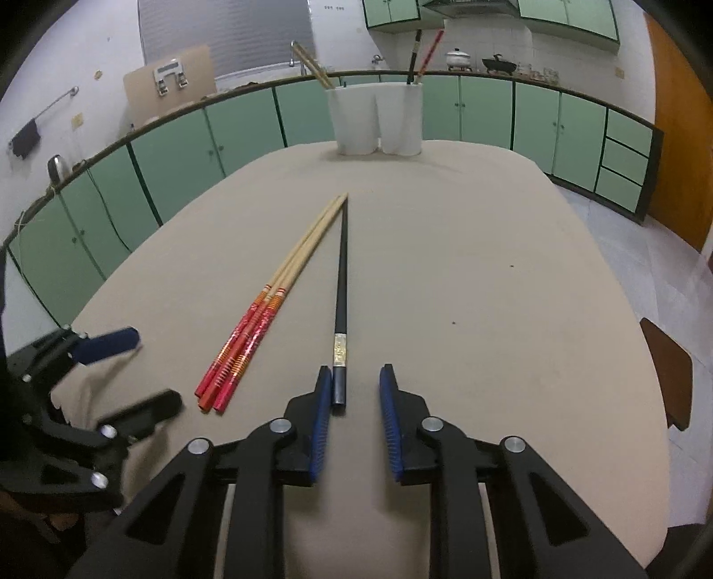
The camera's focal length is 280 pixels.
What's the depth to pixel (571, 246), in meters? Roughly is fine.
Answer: 0.18 meters.
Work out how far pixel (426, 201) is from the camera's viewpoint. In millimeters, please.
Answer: 254 millimeters.
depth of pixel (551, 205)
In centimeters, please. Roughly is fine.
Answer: 24 centimeters.
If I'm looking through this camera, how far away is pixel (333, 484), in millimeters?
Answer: 95 millimeters.
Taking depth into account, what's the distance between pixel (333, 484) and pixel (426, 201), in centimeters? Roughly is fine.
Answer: 25 centimeters.
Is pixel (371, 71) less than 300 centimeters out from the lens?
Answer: Yes.
